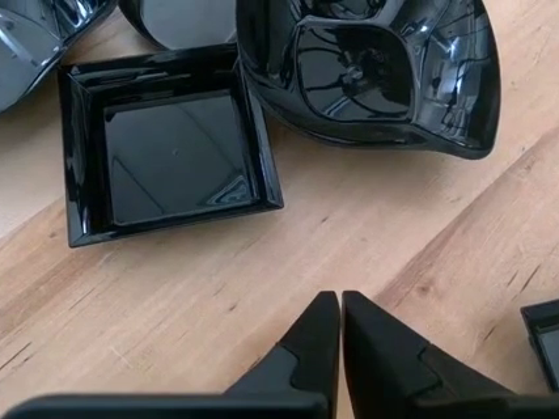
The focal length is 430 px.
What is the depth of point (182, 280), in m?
0.135
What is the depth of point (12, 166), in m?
0.142
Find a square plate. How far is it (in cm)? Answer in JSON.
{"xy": [170, 144], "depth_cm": 14.6}
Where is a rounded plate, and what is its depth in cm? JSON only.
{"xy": [372, 66], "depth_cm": 15.9}
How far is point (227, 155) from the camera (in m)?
0.145
